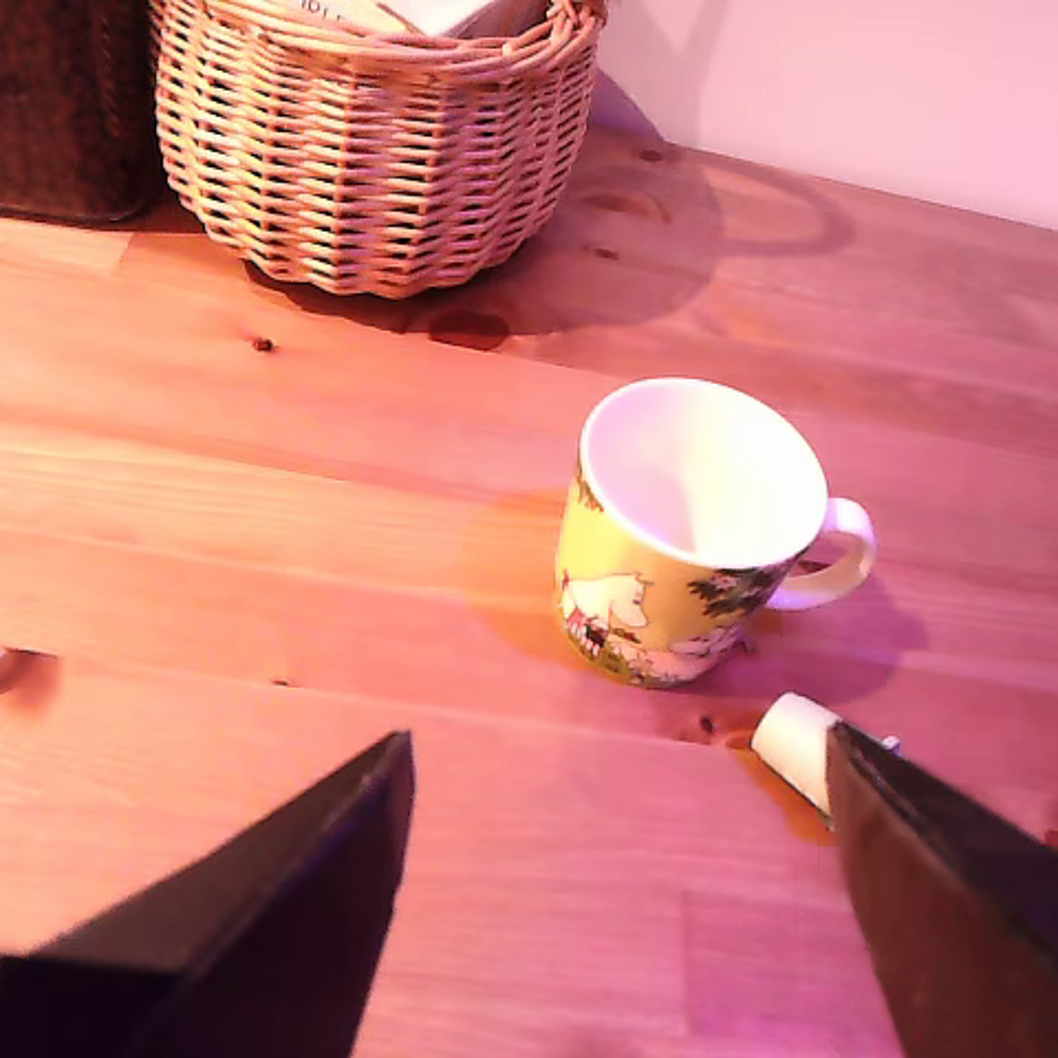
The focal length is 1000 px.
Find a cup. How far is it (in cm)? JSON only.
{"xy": [697, 494], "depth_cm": 37.2}
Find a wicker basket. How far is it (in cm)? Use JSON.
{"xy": [364, 164], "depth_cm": 38.3}
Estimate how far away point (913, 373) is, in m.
0.51
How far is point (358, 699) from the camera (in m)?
0.33
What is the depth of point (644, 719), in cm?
34.9
